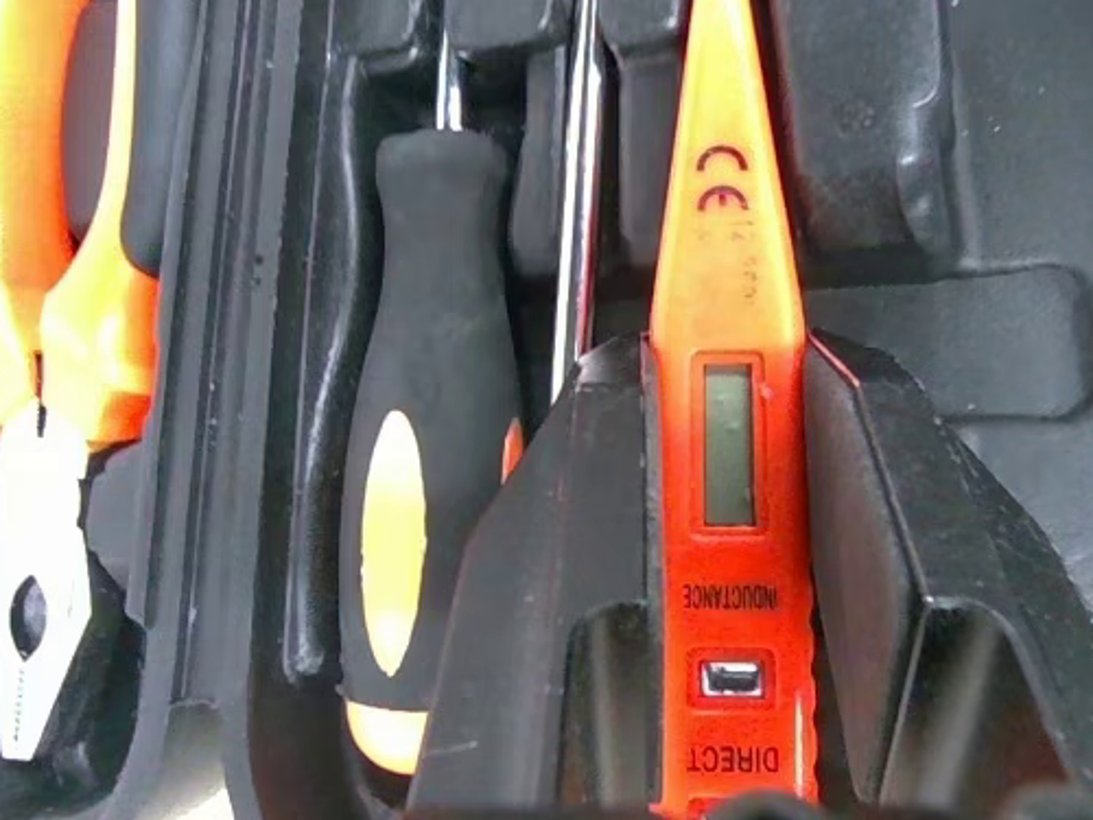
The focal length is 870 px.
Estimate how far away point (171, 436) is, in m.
0.116
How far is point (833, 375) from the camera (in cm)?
8.5
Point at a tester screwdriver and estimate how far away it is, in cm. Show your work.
Pixel: (724, 337)
Endpoints: (659, 382), (801, 380)
Apparent size = √((801 − 659)² + (382 − 380)²) = 142 px
True size ≈ 1.5 cm
Depth = focal length × true size ÷ apparent size = 870 × 1.5 ÷ 142 = 9.2 cm
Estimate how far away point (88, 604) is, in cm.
11.9
